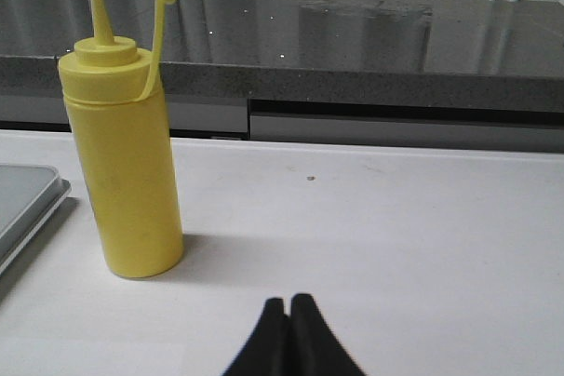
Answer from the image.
To line the gripper up with the bottle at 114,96, it should move 11 centimeters to the left and 3 centimeters up.
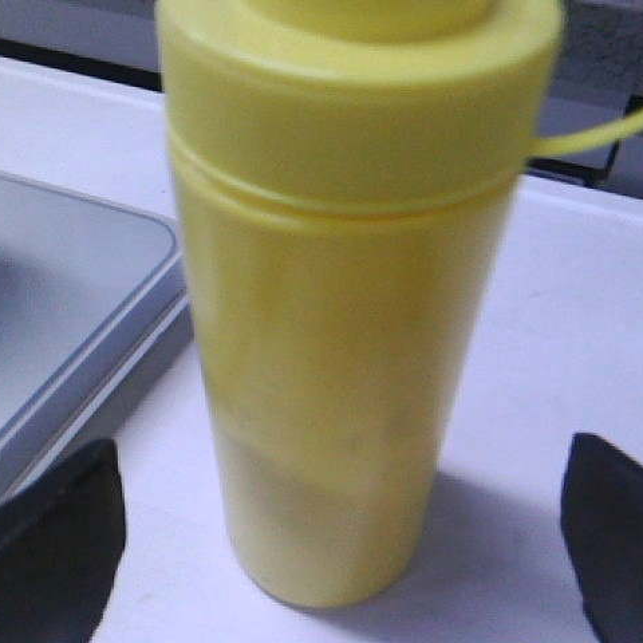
To line the gripper up with the bottle at 351,137, it should move 0 centimeters to the left and 6 centimeters up.
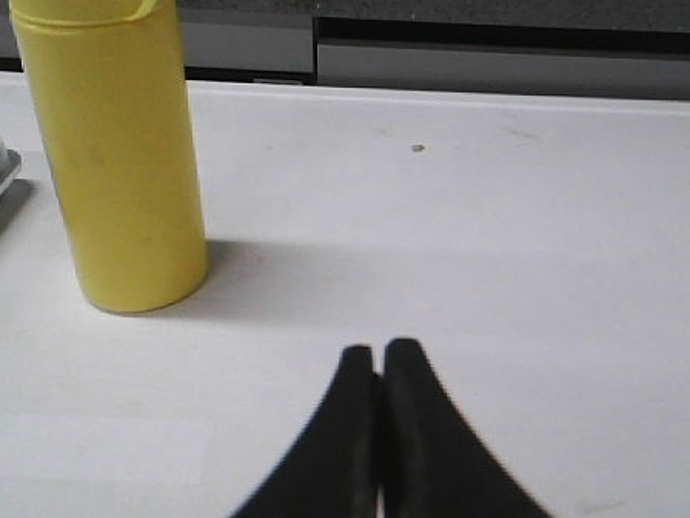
To line the gripper up with the bottle, it should move 11 centimeters to the left and 3 centimeters up.
